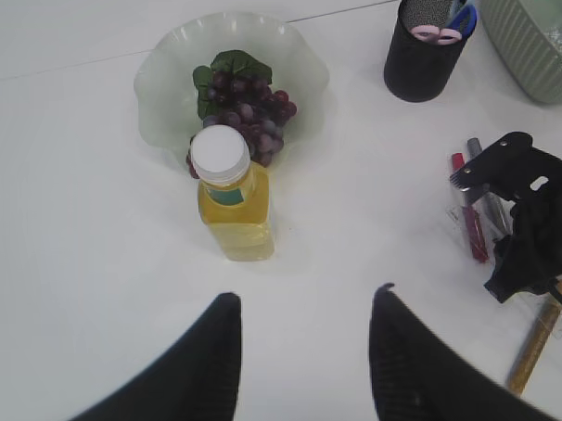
Prompt: Would the black pen holder seen at (422, 67) be cut away before the middle if you cropped the photo bit by bit from its right side?
Response: yes

Prompt: If the camera pans steadily, which direction, right or left, makes the scissors seen at (440, 28) drop out of view soonest?
Response: left

Prompt: Sorting the image centre and the black pen holder seen at (422, 67) by x ascending, which comes first, the object or the centre?
Response: the centre

Prompt: If the photo is trimmed a little at a time from the top, which of the bottle seen at (233, 196) or the scissors seen at (440, 28) gets cut off first?
Response: the scissors

Prompt: If the bottle seen at (233, 196) were turned to face toward the scissors seen at (440, 28), which way would it face in the image, right or left?
Response: right

